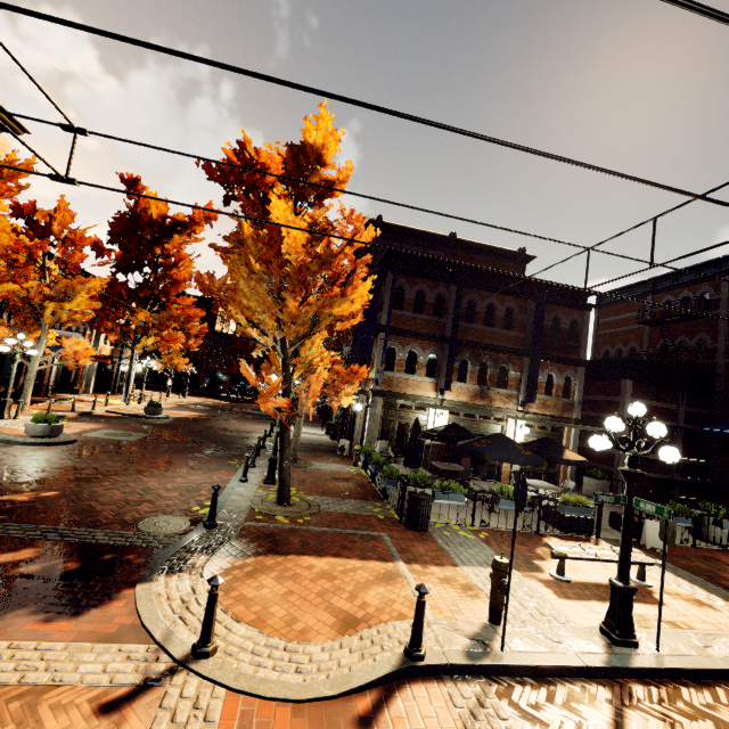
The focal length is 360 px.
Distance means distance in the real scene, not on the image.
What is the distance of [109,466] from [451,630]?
1109 centimetres

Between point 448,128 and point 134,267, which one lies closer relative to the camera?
point 448,128

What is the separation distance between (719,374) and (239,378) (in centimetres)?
5299

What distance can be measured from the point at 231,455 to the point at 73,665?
466 inches

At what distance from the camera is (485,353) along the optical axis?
17078mm

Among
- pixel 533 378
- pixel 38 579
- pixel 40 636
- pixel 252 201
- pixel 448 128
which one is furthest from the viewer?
pixel 533 378

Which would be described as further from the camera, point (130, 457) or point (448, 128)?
point (130, 457)

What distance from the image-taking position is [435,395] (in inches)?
651

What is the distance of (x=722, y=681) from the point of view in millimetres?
5242

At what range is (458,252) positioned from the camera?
2447 centimetres

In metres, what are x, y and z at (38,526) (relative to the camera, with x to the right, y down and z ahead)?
(-6.18, 3.07, 6.90)

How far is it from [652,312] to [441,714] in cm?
2482

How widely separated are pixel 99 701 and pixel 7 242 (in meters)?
15.8

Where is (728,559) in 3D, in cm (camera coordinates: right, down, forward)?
(1049, 563, 1051)

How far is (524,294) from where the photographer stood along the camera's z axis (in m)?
17.5

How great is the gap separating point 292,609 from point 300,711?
1.70 meters

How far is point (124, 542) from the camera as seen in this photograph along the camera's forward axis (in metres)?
6.76

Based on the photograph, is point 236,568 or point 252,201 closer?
point 236,568

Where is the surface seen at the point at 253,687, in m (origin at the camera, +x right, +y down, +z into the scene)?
(-1.20, 3.50, 3.95)

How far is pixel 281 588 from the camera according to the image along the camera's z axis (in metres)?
5.94

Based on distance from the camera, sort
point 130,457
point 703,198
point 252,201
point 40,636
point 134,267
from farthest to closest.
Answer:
1. point 134,267
2. point 130,457
3. point 252,201
4. point 40,636
5. point 703,198

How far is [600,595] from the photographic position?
7.16m

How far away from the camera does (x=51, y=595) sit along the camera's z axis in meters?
5.04
